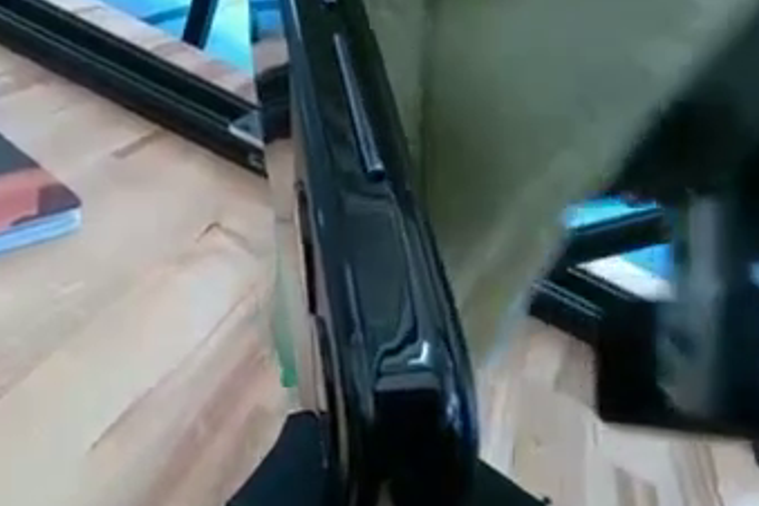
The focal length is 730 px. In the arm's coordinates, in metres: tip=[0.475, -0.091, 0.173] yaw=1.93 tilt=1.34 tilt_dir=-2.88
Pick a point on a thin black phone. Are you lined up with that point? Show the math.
Thin black phone: at (363, 348)
Where the gripper would land, going straight down: below the picture
Offset right in the picture ≈ -0.017 m
Offset up in the picture ≈ -0.022 m (measured in the arm's xy plane; from this camera angle, the point appears above the landing spot)
Picture right, in the arm's axes = (cos(yaw), sin(yaw)) = (cos(1.93), sin(1.93)) = (-0.352, 0.936)
Picture up, in the arm's axes = (-sin(yaw), cos(yaw)) = (-0.936, -0.352)
Move = offset right * picture right + offset up * picture up = -0.017 * (-0.352, 0.936) + (-0.022) * (-0.936, -0.352) = (0.027, -0.008) m
Goal = tip + move = (0.475, -0.091) + (0.027, -0.008) = (0.502, -0.099) m
Length of the move = sqrt(0.027^2 + (-0.008)^2) = 0.028 m
Lined up (within 0.02 m)? 0.028 >= 0.02, so no
